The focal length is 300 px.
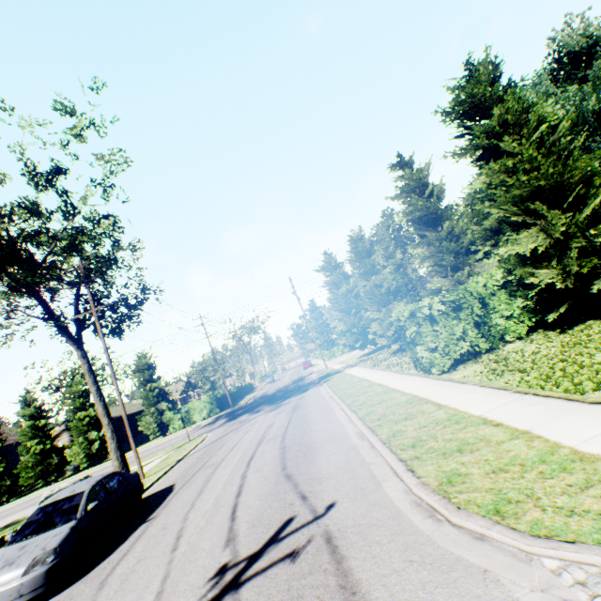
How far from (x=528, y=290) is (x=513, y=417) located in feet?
24.0

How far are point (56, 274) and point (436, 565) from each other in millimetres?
30530

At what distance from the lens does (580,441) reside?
4.08 meters

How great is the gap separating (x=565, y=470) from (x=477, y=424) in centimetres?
215

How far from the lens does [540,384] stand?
6.53m

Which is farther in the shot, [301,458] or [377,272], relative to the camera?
[377,272]

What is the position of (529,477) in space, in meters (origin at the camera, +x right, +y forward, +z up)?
(2.90, 3.82, -2.25)

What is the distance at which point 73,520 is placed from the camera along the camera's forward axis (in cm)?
738

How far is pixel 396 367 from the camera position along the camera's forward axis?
16.8 m

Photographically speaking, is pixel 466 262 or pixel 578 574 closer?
pixel 578 574

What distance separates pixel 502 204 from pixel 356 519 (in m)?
10.4

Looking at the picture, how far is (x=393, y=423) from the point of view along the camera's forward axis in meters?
7.76

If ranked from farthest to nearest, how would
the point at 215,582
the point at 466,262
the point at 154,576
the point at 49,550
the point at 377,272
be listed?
the point at 377,272 → the point at 466,262 → the point at 49,550 → the point at 154,576 → the point at 215,582

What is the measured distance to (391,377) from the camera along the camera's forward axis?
1397 centimetres

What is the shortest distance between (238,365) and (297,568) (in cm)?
6828

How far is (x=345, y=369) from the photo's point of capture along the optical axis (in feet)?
86.0

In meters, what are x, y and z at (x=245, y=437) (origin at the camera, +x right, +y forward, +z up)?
(-2.73, 14.94, -6.79)

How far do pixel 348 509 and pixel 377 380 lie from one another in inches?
401

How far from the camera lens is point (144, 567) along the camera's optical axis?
5902mm

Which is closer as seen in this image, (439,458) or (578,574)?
(578,574)

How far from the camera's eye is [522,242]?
31.2 ft

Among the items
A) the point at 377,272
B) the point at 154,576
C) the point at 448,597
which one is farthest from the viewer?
the point at 377,272

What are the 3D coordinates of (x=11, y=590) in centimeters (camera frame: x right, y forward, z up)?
(-580, 603, -581)
